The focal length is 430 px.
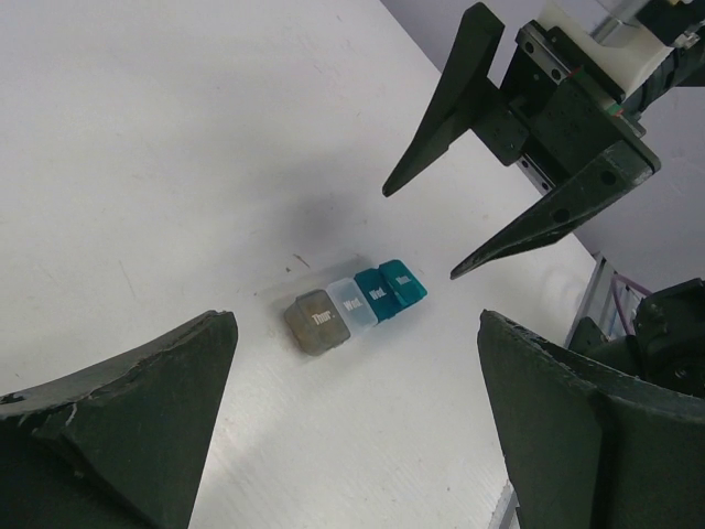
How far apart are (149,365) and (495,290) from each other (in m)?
0.414

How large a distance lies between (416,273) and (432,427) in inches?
5.43

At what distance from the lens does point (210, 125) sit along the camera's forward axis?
342 mm

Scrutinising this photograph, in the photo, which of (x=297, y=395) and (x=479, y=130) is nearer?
(x=297, y=395)

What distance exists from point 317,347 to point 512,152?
0.176 m

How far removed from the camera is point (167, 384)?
0.327 ft

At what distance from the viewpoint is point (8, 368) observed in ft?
0.635

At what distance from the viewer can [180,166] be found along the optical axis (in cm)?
30.4

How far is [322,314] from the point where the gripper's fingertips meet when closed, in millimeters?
134

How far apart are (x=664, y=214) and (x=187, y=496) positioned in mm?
745

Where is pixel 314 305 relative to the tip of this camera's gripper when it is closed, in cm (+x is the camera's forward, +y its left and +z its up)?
(13.3, 2.5, -0.6)

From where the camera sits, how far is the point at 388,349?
0.330m

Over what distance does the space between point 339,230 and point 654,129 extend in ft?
1.722

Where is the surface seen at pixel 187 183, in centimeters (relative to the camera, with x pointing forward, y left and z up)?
(30.1, 11.5, 6.0)

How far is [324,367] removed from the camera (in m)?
0.290

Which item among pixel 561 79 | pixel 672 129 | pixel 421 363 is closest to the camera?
pixel 561 79

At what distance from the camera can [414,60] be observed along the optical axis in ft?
2.137

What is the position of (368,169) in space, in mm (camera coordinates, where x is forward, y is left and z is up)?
(438, -16, 101)

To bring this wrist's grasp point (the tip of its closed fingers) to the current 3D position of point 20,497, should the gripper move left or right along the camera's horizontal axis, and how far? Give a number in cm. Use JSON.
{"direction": "left", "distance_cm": 4.7}

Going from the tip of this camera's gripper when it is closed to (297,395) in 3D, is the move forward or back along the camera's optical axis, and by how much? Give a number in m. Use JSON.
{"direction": "forward", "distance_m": 0.119}

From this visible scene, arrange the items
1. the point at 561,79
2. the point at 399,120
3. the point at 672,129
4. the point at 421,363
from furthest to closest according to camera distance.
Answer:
the point at 672,129
the point at 399,120
the point at 421,363
the point at 561,79

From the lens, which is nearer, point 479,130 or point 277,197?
point 479,130

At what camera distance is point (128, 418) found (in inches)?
3.26

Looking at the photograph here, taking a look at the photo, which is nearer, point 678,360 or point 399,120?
point 678,360

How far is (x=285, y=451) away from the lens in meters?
0.247

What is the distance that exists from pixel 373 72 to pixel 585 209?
1.364 feet

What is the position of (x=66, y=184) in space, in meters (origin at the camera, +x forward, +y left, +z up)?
(0.251, 0.168, 0.049)
